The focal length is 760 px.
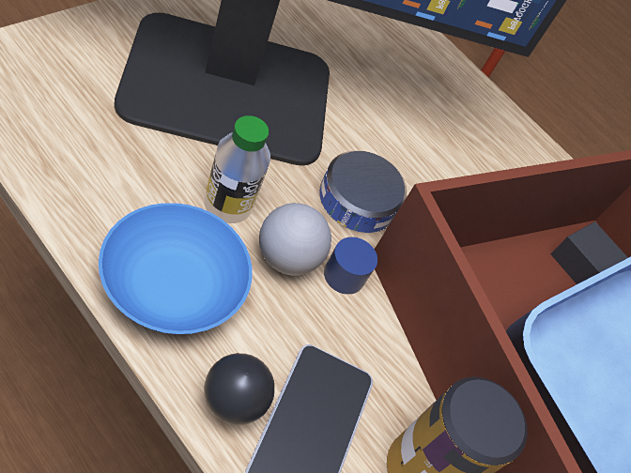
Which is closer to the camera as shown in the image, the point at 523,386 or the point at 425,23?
the point at 523,386

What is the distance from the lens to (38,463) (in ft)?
4.199

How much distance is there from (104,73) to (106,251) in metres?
0.242

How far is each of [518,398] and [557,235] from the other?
308 mm

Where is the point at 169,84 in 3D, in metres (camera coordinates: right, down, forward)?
(-0.154, -0.159, 0.799)

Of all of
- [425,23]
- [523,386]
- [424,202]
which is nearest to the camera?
[523,386]

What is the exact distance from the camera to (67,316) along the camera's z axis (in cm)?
144.1

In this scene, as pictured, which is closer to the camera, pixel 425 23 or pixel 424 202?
pixel 424 202

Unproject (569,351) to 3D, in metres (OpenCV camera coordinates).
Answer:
(0.233, 0.106, 0.710)

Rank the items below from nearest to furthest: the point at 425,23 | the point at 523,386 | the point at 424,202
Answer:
1. the point at 523,386
2. the point at 424,202
3. the point at 425,23

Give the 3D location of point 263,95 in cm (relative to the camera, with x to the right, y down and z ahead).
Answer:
(-5.7, -15.3, 82.9)

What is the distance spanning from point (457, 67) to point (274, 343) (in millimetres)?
474

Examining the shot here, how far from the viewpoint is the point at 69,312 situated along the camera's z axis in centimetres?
144.8

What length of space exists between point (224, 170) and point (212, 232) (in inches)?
2.36

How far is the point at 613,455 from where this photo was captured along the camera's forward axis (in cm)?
68.2

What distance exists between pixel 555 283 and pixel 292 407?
32.9cm

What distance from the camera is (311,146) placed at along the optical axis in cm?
80.6

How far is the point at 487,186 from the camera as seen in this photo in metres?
0.696

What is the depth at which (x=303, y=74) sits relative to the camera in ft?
2.837

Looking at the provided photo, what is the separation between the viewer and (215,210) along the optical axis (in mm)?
723

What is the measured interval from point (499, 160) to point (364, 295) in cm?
26.9

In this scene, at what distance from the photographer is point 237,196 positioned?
27.53 inches
